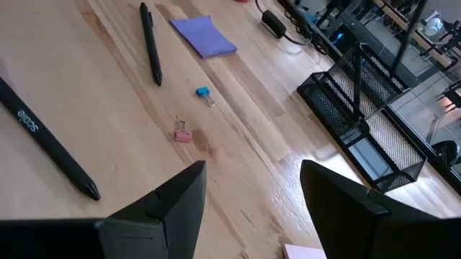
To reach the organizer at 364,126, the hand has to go right.
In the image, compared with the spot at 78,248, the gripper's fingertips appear higher.
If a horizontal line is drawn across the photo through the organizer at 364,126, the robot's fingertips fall below it.
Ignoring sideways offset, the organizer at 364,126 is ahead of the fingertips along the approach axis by 26.9 cm.
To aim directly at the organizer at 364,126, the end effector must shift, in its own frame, down.
